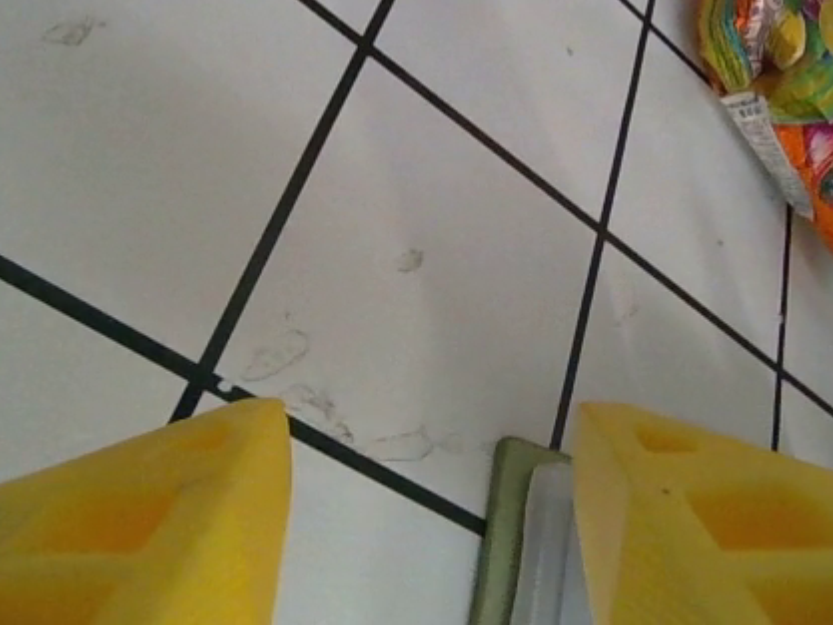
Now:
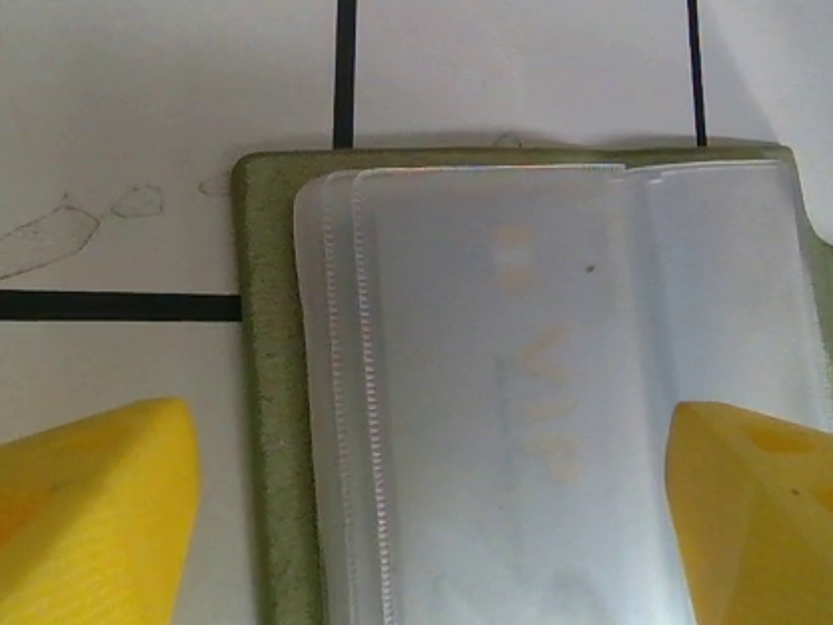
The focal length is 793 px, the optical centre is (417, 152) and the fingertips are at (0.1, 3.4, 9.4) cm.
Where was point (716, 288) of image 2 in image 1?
out of view
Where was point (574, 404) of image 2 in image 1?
out of view
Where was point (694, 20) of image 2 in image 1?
[775, 440]
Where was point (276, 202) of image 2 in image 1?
[519, 470]
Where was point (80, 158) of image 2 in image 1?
[433, 407]
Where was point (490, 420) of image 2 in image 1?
out of view
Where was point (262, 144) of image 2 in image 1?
[517, 431]
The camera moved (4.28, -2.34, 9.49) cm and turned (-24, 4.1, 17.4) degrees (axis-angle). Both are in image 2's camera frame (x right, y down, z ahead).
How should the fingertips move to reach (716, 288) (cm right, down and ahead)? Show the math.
Match in image 1: out of view, so can't triangulate
Depth ~ 16.9 cm
Right of the camera = (x - centre x) * depth / focal length = (716 - 417) * 16.9 / 793 = 6.4 cm
Down from the camera = (y - centre y) * depth / focal length = (288 - 152) * 16.9 / 793 = 2.9 cm
Offset = (right, down, depth) - fingertips = (6.4, 2.9, 16.9) - (0.1, 3.4, 9.4) = (6.3, -0.5, 7.5) cm
Between the fingers? no
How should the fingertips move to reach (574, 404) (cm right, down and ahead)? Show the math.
Match in image 1: out of view, so can't triangulate
Depth ~ 13.9 cm
Right of the camera = (x - centre x) * depth / focal length = (574 - 417) * 13.9 / 793 = 2.8 cm
Down from the camera = (y - centre y) * depth / focal length = (404 - 152) * 13.9 / 793 = 4.4 cm
Offset = (right, down, depth) - fingertips = (2.8, 4.4, 13.9) - (0.1, 3.4, 9.4) = (2.7, 1.0, 4.5) cm
Between the fingers? no
